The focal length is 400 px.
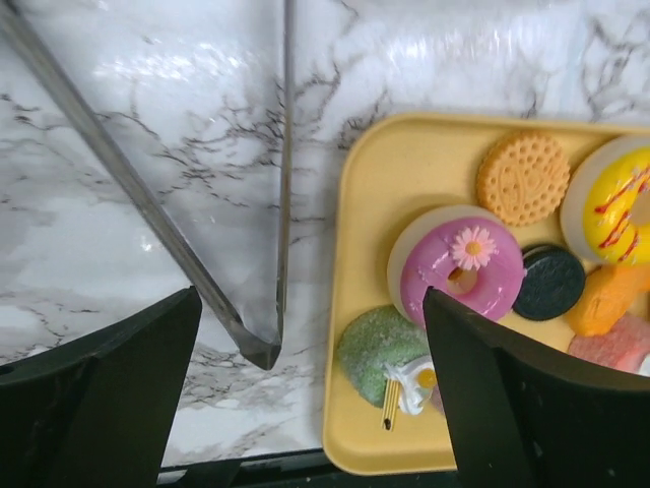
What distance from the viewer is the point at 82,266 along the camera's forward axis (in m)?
0.20

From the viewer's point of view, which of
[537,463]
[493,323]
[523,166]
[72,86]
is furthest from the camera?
[523,166]

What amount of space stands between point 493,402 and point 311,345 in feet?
0.51

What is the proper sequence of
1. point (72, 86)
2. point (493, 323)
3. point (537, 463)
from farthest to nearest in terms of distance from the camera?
point (72, 86)
point (493, 323)
point (537, 463)

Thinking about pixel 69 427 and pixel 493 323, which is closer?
pixel 69 427

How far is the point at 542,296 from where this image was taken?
22.4cm

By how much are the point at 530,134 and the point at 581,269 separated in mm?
85

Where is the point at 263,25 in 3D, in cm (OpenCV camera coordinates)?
(-2.8, -9.9, 17.5)

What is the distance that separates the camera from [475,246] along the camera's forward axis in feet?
0.60

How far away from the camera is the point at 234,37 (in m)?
0.17

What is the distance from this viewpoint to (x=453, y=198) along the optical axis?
0.21 meters

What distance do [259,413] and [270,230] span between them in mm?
119

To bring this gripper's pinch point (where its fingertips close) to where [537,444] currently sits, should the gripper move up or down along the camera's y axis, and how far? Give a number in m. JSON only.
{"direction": "down", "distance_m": 0.016}

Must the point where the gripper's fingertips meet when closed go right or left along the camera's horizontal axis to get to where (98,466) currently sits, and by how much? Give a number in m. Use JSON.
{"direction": "left", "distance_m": 0.043}

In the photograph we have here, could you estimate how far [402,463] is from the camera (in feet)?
0.86

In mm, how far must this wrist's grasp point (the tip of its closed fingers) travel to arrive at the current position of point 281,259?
68

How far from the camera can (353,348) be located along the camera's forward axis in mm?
216

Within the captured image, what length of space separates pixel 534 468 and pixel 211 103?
180mm

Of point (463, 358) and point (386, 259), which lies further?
point (386, 259)

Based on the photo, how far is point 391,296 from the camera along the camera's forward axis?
0.695 feet

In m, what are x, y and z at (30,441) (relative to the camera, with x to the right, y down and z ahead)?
(-0.050, 0.032, 0.066)

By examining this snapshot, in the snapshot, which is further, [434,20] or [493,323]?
[434,20]

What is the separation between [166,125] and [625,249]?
233 millimetres

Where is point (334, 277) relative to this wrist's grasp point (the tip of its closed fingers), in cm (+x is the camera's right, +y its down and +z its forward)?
(1.0, -0.4, 5.5)

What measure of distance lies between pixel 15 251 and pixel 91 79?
0.09 m

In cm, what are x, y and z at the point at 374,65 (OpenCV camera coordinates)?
(2.2, -8.6, 18.7)

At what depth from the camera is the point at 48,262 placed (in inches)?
7.80
